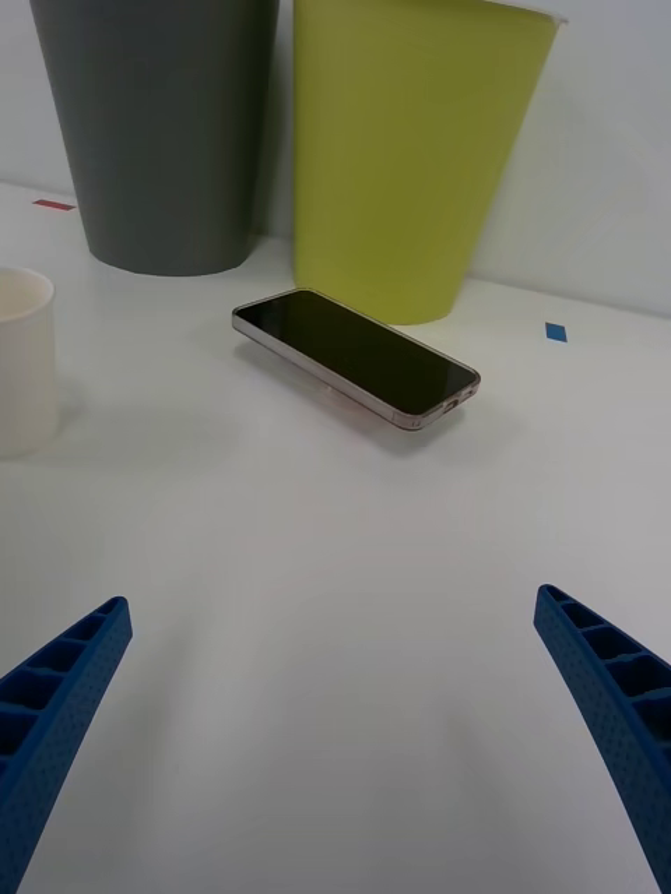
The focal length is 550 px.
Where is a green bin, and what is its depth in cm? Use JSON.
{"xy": [413, 154], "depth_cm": 39.0}
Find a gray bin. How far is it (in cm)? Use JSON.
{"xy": [160, 126], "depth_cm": 41.6}
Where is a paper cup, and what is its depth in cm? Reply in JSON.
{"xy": [21, 365], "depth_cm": 27.2}
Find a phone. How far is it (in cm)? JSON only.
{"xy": [357, 355], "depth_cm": 35.0}
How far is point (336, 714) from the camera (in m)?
0.207
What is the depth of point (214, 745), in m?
0.193
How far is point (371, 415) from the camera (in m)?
0.369
